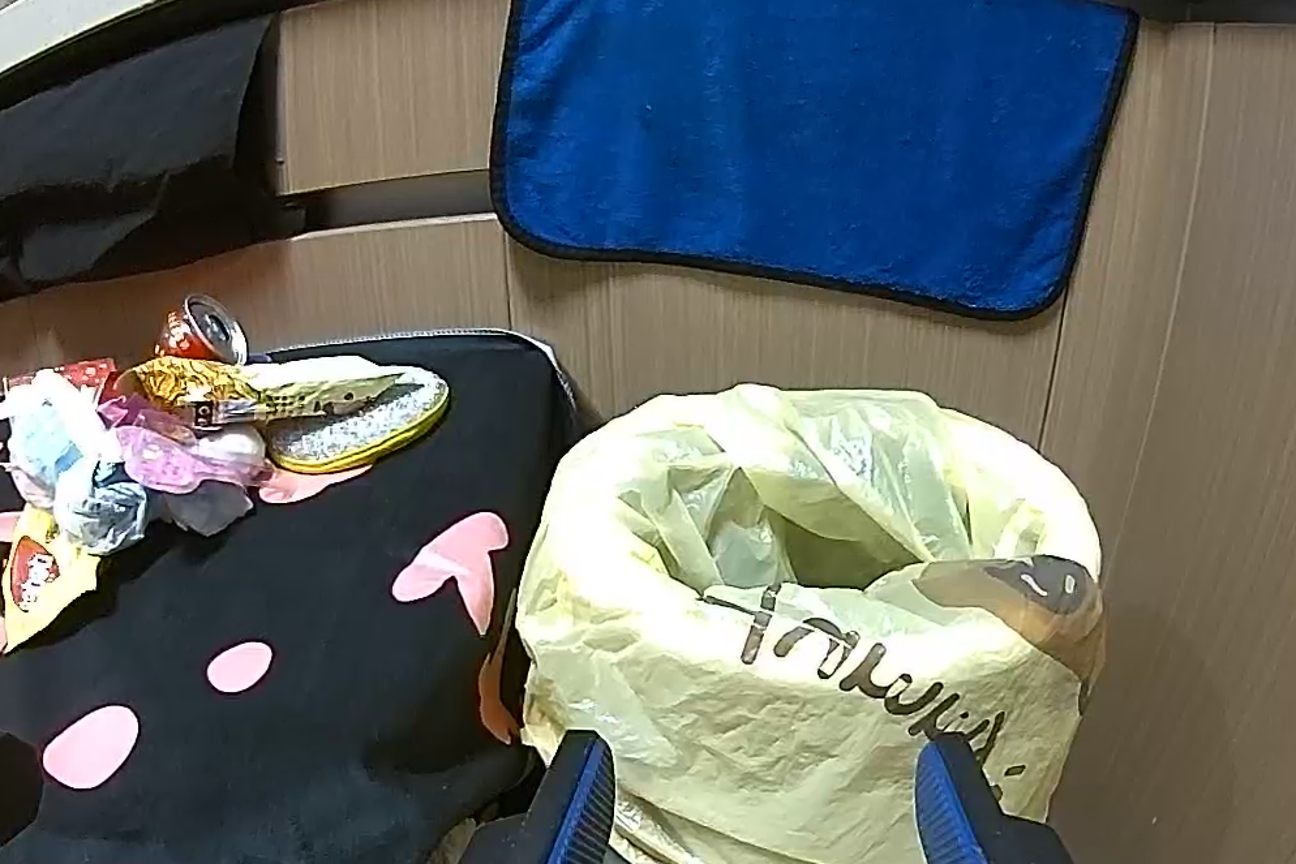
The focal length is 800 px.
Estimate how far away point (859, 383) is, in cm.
51.8
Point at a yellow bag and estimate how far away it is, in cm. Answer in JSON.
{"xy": [805, 648], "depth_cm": 24.6}
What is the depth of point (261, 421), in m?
0.36
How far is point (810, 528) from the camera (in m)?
0.37
